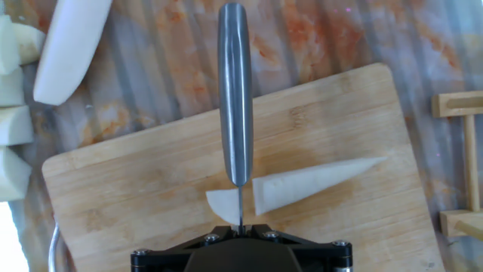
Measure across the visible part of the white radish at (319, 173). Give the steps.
Physical size: about 11.0 cm
Edges: (255, 197), (364, 158)
Apparent size = sqrt((364 - 255)^2 + (197 - 158)^2) = 116 px
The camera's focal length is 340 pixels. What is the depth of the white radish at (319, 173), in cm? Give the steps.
Distance = focal length * physical size / apparent size = 340 * 11.0 / 116 = 32.2 cm
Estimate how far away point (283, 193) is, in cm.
29.7
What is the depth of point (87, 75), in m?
0.336
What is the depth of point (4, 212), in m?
0.341
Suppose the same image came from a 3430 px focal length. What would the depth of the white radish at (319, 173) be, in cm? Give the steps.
Distance = focal length * physical size / apparent size = 3430 * 11.0 / 116 = 325.3 cm
